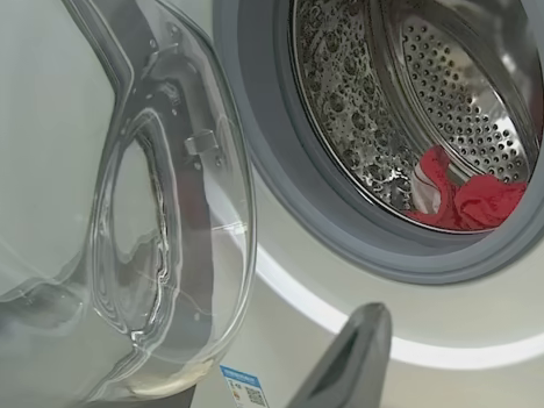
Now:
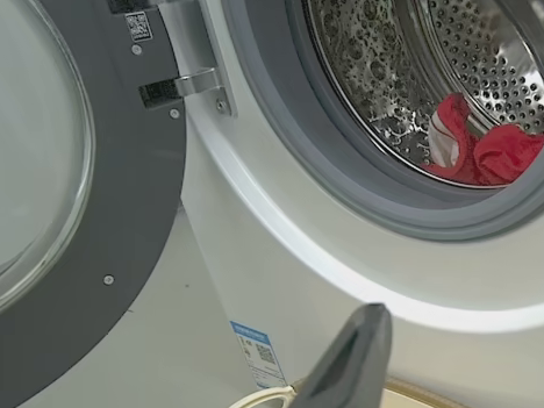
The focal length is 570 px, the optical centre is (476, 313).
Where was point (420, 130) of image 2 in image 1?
[400, 176]
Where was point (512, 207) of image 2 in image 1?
[493, 253]
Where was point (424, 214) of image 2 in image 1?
[411, 260]
